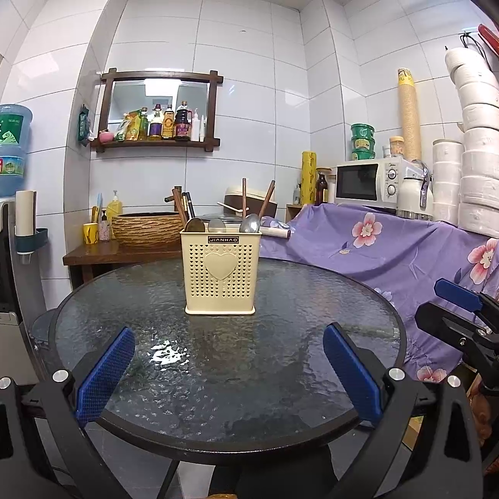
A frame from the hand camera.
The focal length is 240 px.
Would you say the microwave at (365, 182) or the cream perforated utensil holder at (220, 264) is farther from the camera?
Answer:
microwave
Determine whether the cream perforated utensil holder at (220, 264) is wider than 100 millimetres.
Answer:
yes
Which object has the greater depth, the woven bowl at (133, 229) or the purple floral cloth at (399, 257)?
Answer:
woven bowl
